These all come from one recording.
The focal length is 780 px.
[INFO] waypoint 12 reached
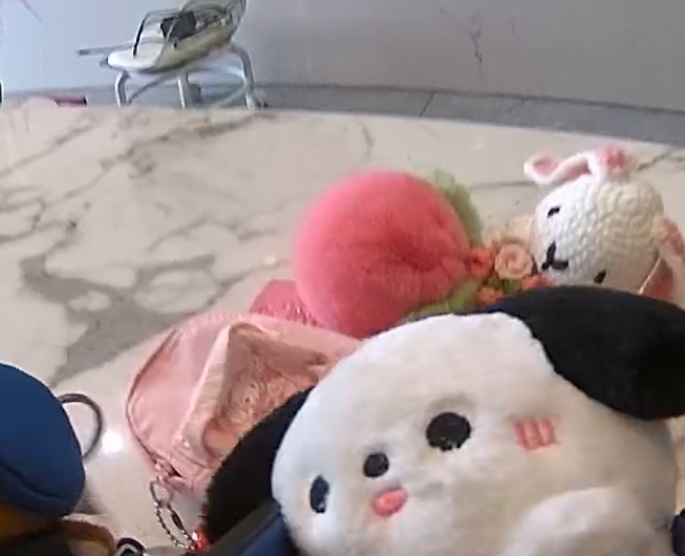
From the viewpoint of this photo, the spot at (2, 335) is 0.458 meters away.
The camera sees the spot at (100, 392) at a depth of 0.404 meters.
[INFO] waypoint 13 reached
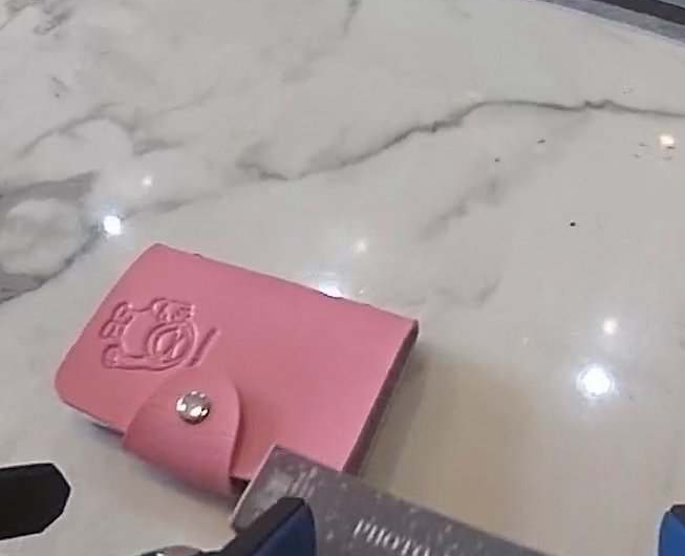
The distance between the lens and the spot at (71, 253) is 0.309 meters.
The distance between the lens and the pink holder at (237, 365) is 0.243 meters.
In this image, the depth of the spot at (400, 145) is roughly 0.333 meters.
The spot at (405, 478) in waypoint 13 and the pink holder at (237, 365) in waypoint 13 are 0.063 meters apart.
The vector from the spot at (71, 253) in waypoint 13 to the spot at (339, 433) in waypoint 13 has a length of 0.149 meters.
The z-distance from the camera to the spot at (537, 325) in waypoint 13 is 0.270 meters.
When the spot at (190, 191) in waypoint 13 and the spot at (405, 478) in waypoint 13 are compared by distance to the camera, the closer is the spot at (405, 478) in waypoint 13.
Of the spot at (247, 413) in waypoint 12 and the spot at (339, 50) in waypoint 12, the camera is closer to the spot at (247, 413) in waypoint 12.
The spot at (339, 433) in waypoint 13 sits 0.225 meters from the camera.
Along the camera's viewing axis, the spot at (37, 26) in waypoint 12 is 1.907 meters out.
